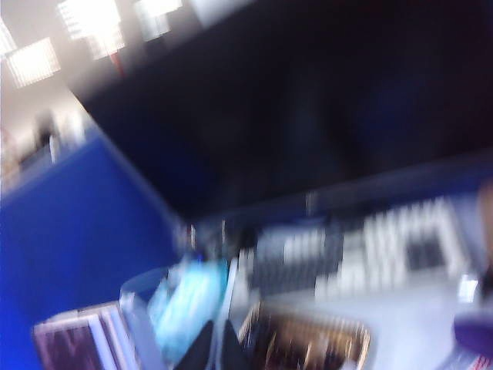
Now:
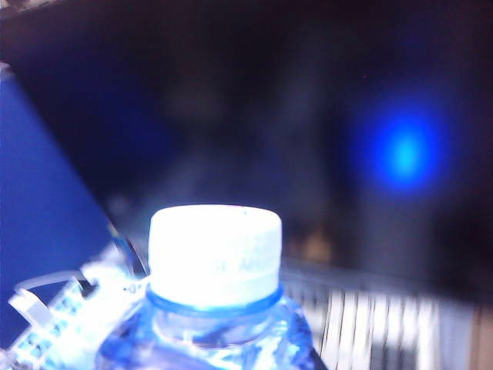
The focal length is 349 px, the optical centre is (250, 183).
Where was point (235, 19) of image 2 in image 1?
[230, 23]
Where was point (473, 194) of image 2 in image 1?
[405, 80]
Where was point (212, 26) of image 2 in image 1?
[218, 32]
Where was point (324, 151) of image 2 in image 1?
[307, 88]
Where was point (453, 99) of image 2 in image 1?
[364, 22]
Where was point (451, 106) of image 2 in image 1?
[365, 27]
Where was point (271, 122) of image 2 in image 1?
[268, 81]
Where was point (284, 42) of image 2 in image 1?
[261, 26]
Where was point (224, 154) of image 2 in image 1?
[245, 120]
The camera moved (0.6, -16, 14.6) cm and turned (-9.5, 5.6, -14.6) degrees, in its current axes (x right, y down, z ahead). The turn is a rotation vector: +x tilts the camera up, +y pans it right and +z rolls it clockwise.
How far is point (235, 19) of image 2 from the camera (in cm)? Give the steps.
In image 1: (230, 23)
Lens distortion: small
Without the rotation = (230, 23) rotated by (9.5, -5.6, 14.6) degrees = (245, -58)
Shift in y = -58 - 19 = -77 px
Pixels from centre = -58 - 183 = -241 px
Depth = (focal length · move down - pixels from centre · move ahead) / shift = (349 · (-16) - (-241) · 14.6) / (-77) = (-5584 - (-3518.6)) / (-77) = -2065.4 / (-77) = 26.8 cm
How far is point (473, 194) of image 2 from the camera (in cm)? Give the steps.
In image 1: (405, 80)
Lens distortion: small
Without the rotation = (405, 80) rotated by (9.5, -5.6, 14.6) degrees = (401, 60)
Shift in y = 60 - 194 = -134 px
Pixels from centre = 60 - 183 = -123 px
Depth = (focal length · move down - pixels from centre · move ahead) / shift = (349 · (-16) - (-123) · 14.6) / (-134) = (-5584 - (-1795.8)) / (-134) = -3788.2 / (-134) = 28.3 cm
